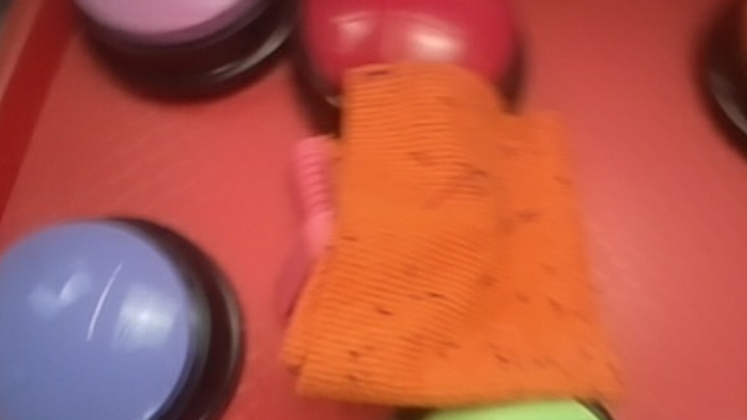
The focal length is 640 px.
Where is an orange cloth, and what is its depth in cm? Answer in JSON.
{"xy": [445, 295], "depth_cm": 17.9}
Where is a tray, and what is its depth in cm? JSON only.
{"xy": [699, 232], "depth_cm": 23.5}
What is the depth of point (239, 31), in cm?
21.5
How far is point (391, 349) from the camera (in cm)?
17.3
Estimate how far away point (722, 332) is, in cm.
22.8
